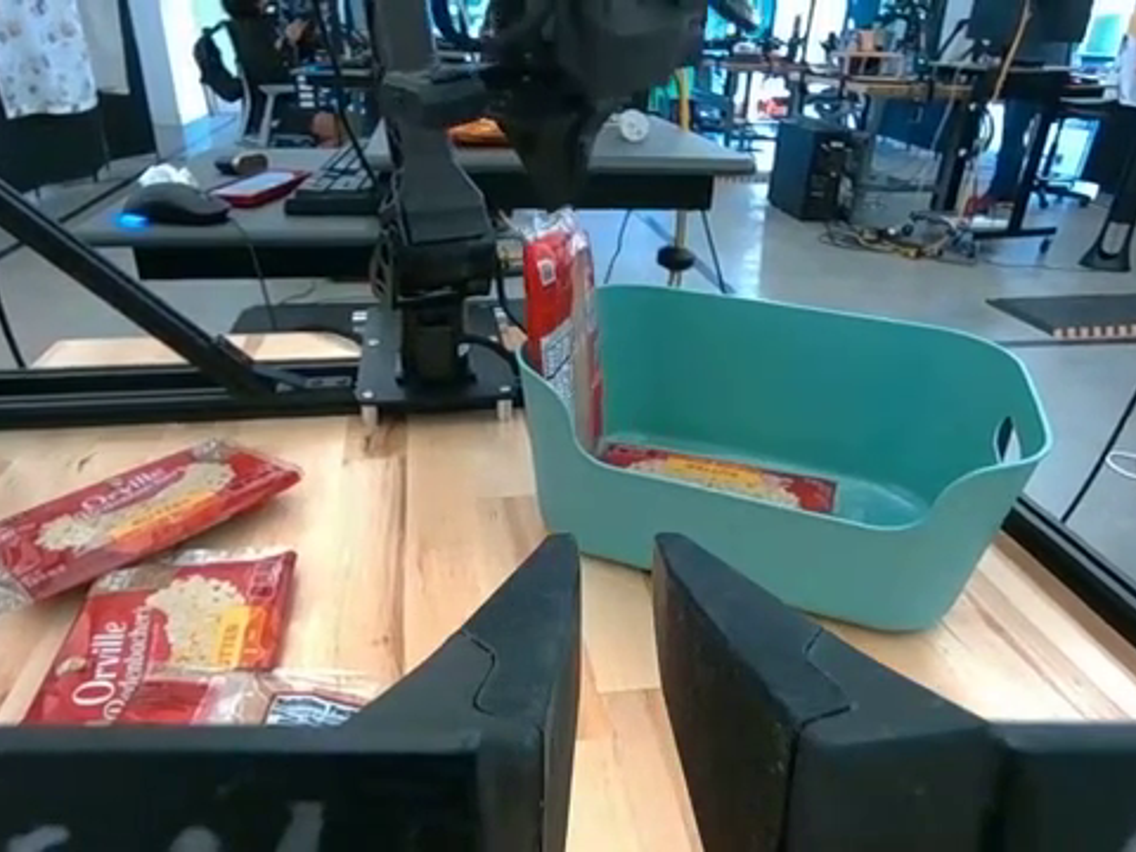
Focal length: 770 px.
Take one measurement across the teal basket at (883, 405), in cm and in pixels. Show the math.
True size ≈ 24.4 cm
Opposite edges: (524, 382), (1011, 503)
Size in the image = √((1011 - 524)² + (503 - 382)²) = 502 px
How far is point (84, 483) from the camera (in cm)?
51.1
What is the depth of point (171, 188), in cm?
85.3
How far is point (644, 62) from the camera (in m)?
0.366
